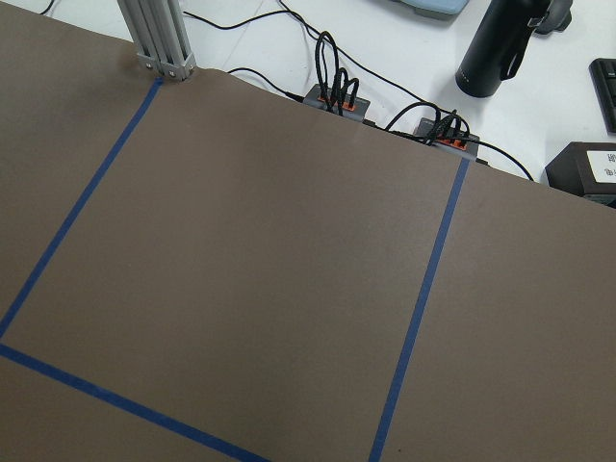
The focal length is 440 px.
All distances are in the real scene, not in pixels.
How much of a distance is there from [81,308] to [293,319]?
0.221 meters

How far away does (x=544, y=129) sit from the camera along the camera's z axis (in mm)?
696

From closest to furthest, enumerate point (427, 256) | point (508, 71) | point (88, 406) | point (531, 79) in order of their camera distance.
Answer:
1. point (88, 406)
2. point (427, 256)
3. point (508, 71)
4. point (531, 79)

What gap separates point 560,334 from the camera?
470 mm

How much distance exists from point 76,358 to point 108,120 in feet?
0.939

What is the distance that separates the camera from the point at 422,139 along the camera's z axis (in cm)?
64.1

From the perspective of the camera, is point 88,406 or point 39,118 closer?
point 88,406

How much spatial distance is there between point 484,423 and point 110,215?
1.487ft

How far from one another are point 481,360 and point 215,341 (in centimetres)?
27.5

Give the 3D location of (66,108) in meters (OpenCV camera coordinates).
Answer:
(-0.303, -0.153, 0.557)

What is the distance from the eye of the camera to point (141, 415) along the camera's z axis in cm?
42.5

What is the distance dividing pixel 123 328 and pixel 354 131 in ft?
1.150

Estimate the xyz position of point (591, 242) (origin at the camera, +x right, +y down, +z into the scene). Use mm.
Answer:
(328, 15, 513)

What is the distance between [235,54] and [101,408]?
56.4 centimetres

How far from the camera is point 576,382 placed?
1.482 feet

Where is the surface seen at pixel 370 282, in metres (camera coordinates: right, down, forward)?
(0.067, 0.058, 0.484)

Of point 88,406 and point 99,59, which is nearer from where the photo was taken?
point 88,406

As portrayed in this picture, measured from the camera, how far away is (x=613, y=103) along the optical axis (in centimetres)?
70.1

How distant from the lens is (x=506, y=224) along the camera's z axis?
51.7 cm

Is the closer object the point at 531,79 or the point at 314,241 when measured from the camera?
the point at 314,241

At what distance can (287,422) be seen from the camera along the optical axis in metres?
0.428

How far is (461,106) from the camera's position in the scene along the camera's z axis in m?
0.708

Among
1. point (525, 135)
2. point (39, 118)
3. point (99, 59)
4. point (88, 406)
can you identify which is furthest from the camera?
point (525, 135)
